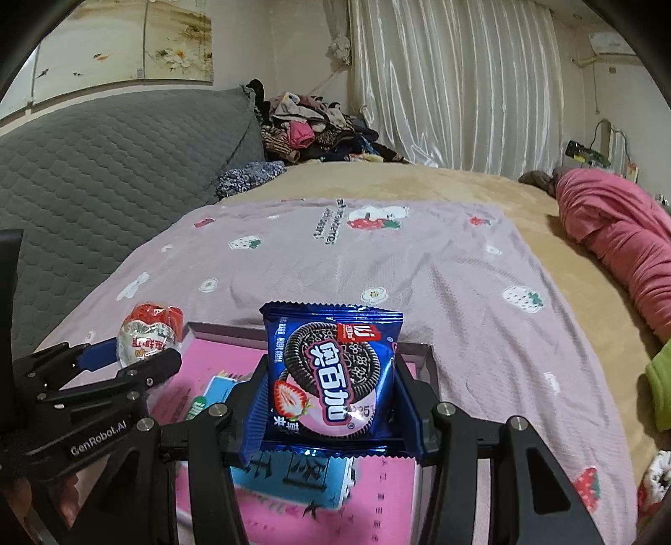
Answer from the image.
Operator: From the viewpoint of this shot, is the surface at (169, 252) under 36 in away? Answer yes or no.
Robot: yes
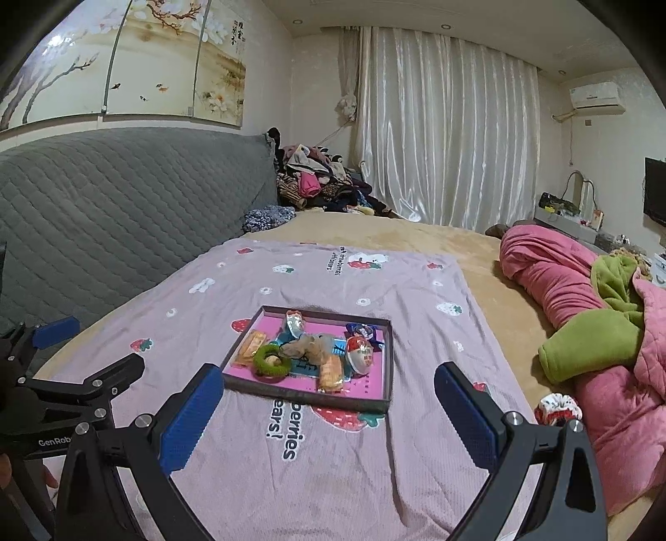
Operator: From the viewpoint of this shot, is the surface at (236, 229) under 96 in away? Answer yes or no.
Robot: yes
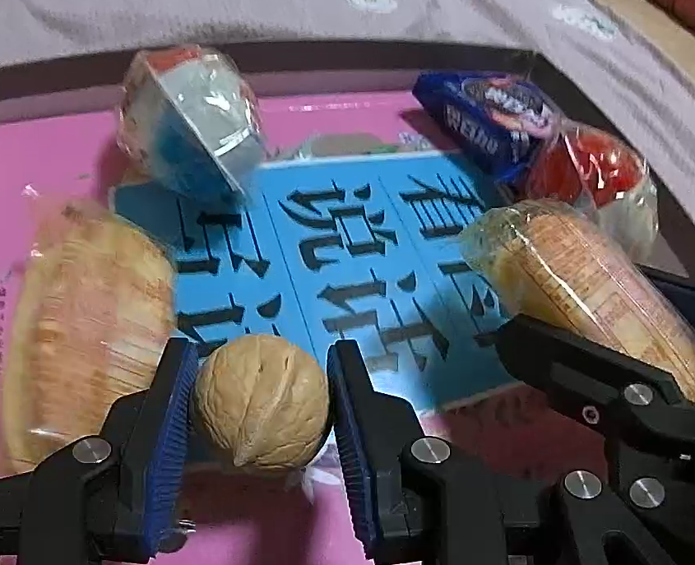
Operator: From the viewpoint of this shot, is the surface at (216, 122) under 3 in away? Answer yes or no.
Robot: no
